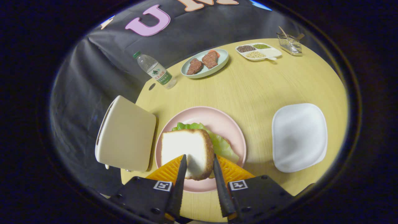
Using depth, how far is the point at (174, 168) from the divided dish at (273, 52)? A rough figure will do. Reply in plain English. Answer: My estimate is 0.47 metres.
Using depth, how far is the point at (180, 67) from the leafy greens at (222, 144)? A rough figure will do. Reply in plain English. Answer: My estimate is 0.49 metres.
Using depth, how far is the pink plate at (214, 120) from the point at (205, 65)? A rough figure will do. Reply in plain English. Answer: My estimate is 0.27 metres.
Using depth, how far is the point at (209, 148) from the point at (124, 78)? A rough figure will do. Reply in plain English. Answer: My estimate is 0.90 metres.
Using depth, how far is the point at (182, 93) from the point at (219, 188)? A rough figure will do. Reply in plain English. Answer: My estimate is 0.33 metres.
